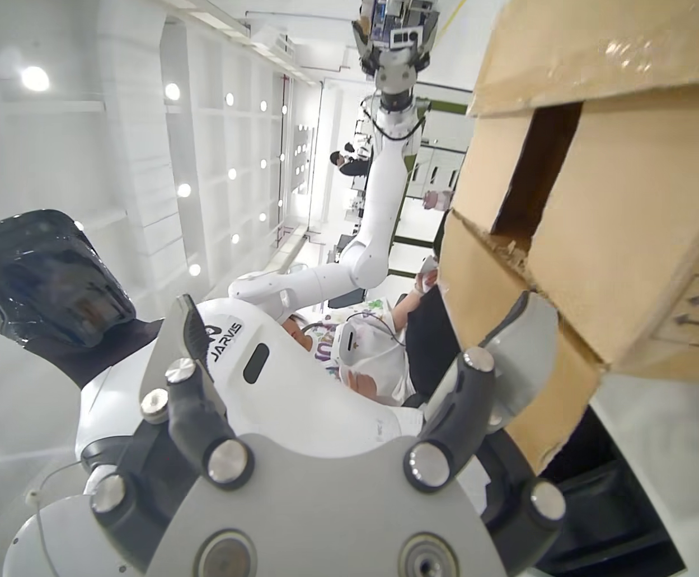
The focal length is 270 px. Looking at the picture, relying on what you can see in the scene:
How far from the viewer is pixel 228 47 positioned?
4.592m

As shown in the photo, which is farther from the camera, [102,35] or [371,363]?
[102,35]

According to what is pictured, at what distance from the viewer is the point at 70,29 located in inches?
103.62

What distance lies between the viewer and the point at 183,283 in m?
4.817

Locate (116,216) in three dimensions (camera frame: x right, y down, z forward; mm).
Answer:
(-3484, -1068, 3664)

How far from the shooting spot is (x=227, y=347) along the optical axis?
1.155ft

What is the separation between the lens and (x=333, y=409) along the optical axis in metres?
0.410

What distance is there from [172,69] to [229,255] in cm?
346.5

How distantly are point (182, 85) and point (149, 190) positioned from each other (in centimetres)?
189.1

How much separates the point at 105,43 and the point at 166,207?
7.547 feet

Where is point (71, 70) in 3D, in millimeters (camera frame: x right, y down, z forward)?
(-3599, -2826, 2818)

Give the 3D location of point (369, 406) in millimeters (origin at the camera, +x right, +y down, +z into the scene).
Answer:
(31, 199, 458)

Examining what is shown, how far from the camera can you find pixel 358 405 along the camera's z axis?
1.457 feet

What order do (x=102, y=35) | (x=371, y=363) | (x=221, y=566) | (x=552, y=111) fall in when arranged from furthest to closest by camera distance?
(x=102, y=35) > (x=371, y=363) > (x=552, y=111) > (x=221, y=566)

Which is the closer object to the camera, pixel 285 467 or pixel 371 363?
pixel 285 467

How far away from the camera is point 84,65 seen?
9.566 feet

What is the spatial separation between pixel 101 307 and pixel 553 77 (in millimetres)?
586

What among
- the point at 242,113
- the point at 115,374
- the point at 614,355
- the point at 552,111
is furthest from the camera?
the point at 242,113

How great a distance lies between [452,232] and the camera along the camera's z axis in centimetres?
35.7

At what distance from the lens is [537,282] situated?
18.9 centimetres

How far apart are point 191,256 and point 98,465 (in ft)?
18.451

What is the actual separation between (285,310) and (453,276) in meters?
0.402

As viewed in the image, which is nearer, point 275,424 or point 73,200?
point 275,424
